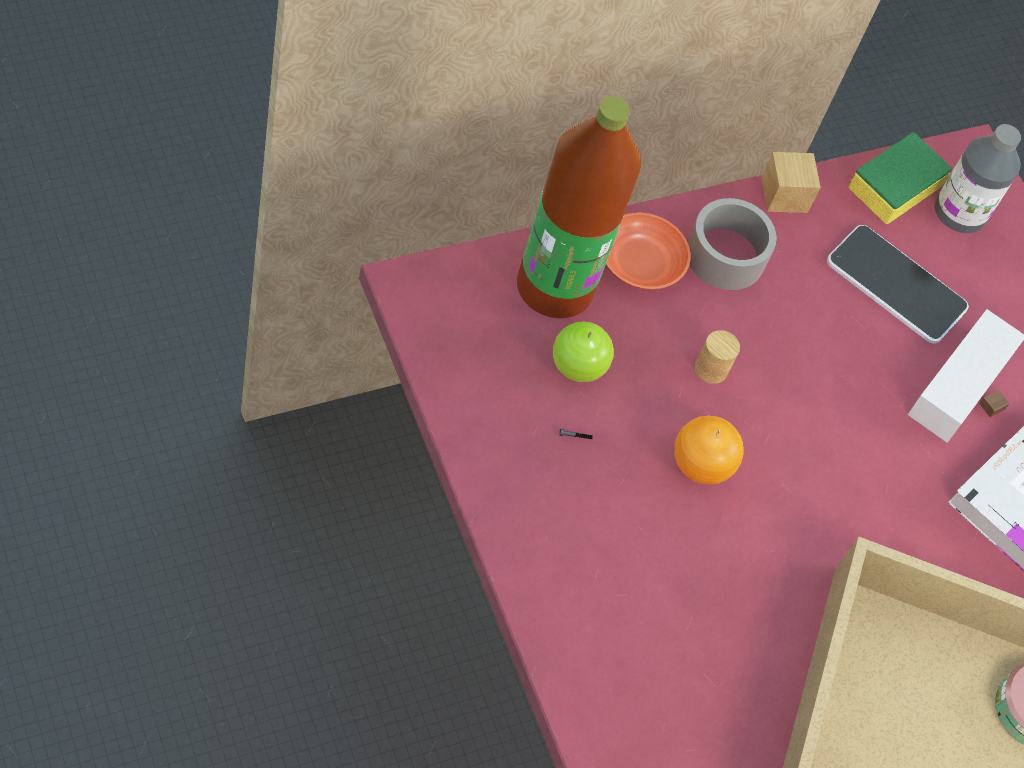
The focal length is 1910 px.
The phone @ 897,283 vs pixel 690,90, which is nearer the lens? The phone @ 897,283
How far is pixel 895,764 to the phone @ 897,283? 0.58 m
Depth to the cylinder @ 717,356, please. 2.05 m
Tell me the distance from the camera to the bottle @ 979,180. 2.18 m
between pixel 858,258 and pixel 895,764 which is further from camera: Pixel 858,258
